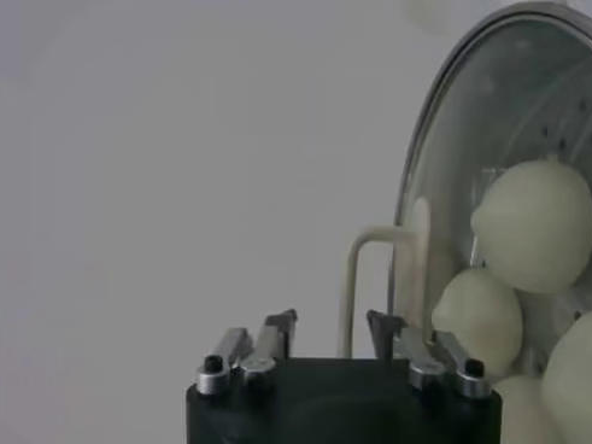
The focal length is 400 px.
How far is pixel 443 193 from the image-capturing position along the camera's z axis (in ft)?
1.005

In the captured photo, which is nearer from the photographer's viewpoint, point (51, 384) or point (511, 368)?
point (511, 368)

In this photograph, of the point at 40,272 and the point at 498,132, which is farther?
the point at 40,272

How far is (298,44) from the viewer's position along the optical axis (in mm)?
533

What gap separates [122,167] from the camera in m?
0.535

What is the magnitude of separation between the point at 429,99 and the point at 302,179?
28.6 centimetres

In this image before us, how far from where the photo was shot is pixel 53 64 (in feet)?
1.745

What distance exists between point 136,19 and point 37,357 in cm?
46.4

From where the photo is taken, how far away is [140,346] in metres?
0.541

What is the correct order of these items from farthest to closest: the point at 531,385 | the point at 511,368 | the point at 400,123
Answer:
the point at 400,123
the point at 511,368
the point at 531,385

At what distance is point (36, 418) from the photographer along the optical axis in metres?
0.537

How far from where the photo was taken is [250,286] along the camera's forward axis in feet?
1.773

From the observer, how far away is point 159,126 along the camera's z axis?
0.535m

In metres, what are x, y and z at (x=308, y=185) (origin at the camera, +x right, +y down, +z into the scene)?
(0.017, -0.050, 0.538)

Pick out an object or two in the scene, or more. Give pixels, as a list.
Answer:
- clear glass cover [497, 121]
- cream-white bar handle [350, 290]

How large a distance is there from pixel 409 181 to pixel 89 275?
44.0 centimetres

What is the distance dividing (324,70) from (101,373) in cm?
50.4

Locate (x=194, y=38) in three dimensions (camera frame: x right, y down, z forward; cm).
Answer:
(-13.4, -24.4, 53.4)
